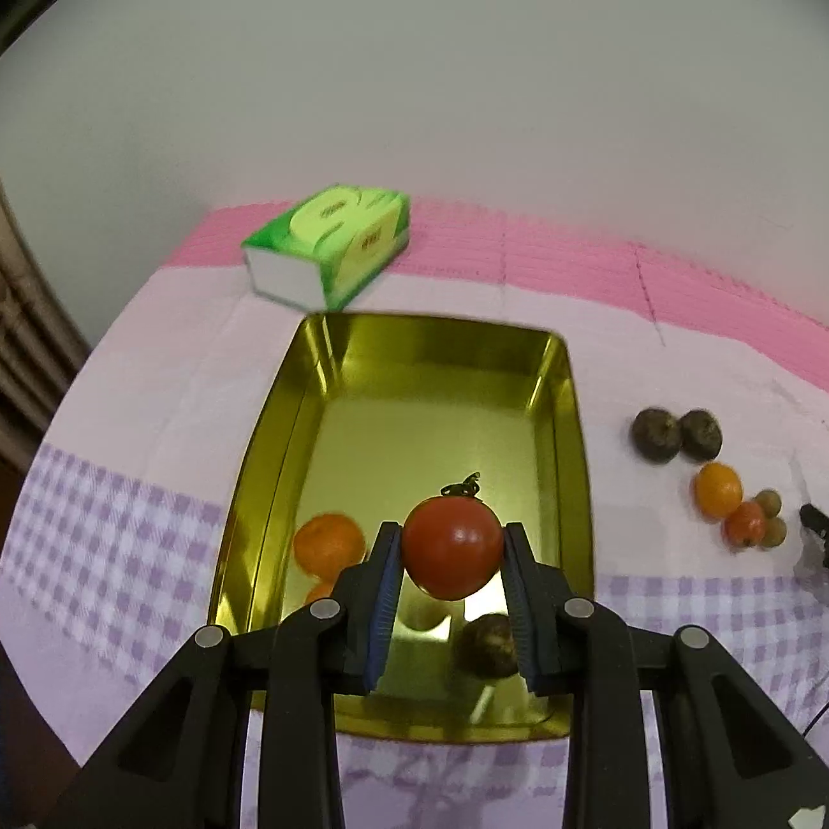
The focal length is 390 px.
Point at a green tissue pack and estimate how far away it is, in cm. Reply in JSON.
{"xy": [328, 252], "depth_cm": 26.5}
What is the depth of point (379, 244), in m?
0.319
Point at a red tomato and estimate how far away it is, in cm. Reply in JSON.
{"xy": [452, 554], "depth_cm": 10.3}
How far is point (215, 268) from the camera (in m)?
0.347
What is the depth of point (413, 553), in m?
0.107
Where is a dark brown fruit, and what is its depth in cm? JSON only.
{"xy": [487, 644], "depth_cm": 17.2}
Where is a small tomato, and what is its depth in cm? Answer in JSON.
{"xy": [745, 524], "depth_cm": 21.1}
